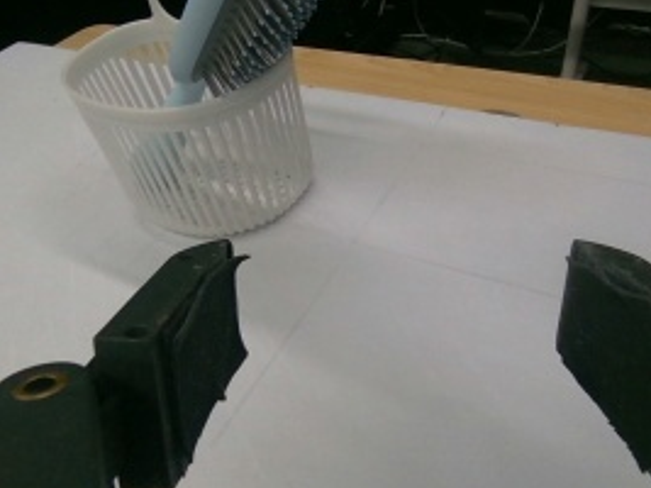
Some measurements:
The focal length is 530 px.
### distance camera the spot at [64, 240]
Approximately 35.5cm

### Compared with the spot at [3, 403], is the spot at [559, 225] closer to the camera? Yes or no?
No

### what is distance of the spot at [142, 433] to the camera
Approximately 7.3cm

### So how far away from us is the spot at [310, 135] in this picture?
Approximately 39.5cm

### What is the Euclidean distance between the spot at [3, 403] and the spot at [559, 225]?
Approximately 28.5cm

